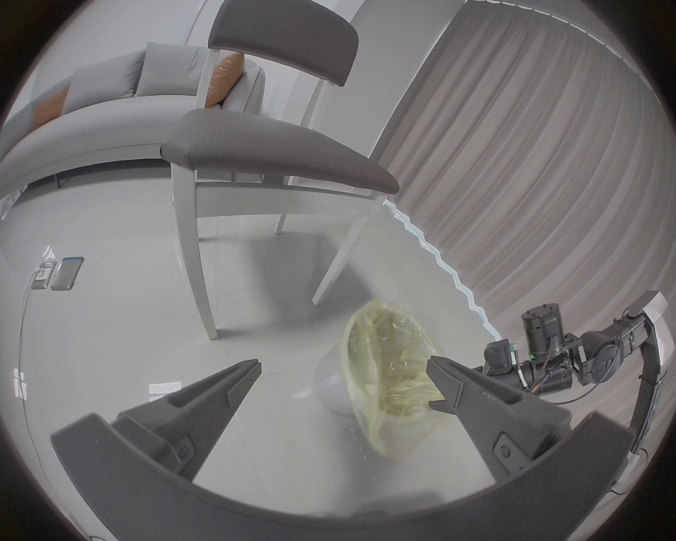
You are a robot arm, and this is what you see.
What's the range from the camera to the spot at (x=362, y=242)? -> 1027 mm
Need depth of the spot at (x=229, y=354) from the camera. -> 390 mm
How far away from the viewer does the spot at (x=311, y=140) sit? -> 285 mm
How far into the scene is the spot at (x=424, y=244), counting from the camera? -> 1464 mm
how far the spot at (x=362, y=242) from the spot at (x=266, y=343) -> 754 mm
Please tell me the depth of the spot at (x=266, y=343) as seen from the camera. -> 452 mm
